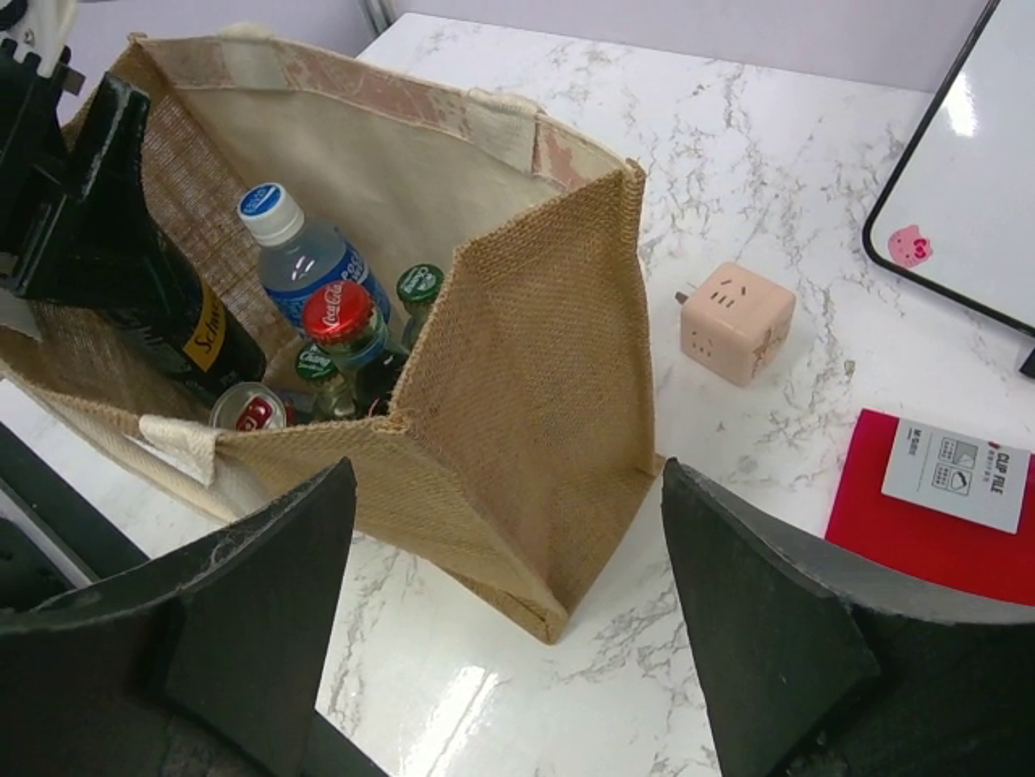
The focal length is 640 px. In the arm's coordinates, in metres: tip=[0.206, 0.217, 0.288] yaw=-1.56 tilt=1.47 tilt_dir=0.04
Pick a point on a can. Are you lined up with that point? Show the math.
Can: at (249, 405)
Where the gripper would land if lowered straight down: (615, 683)
Error right in the image ≈ -0.186 m
Error up in the image ≈ 0.133 m
Image right, in the arm's axes = (cos(yaw), sin(yaw)) = (cos(-1.56), sin(-1.56)) = (0.011, -1.000)
Image up, in the arm's axes = (-sin(yaw), cos(yaw)) = (1.000, 0.011)
Move = error right * image right + error up * image up = -0.186 * (0.011, -1.000) + 0.133 * (1.000, 0.011) = (0.131, 0.187) m
Target = tip + move = (0.206, 0.217) + (0.131, 0.187) = (0.337, 0.404) m
Length of the move = sqrt(0.131^2 + 0.187^2) = 0.228 m
Lined up (within 0.02 m)? 0.228 >= 0.02, so no
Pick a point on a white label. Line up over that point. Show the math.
White label: at (967, 478)
Where the gripper would land if lowered straight down: (615, 683)
Error right in the image ≈ 0.222 m
Error up in the image ≈ 0.102 m
Image right, in the arm's axes = (cos(yaw), sin(yaw)) = (cos(-1.56), sin(-1.56)) = (0.011, -1.000)
Image up, in the arm's axes = (-sin(yaw), cos(yaw)) = (1.000, 0.011)
Move = error right * image right + error up * image up = 0.222 * (0.011, -1.000) + 0.102 * (1.000, 0.011) = (0.104, -0.221) m
Target = tip + move = (0.206, 0.217) + (0.104, -0.221) = (0.310, -0.004) m
Length of the move = sqrt(0.104^2 + (-0.221)^2) = 0.244 m
Lined up before the move (within 0.02 m)? 0.244 >= 0.02, so no
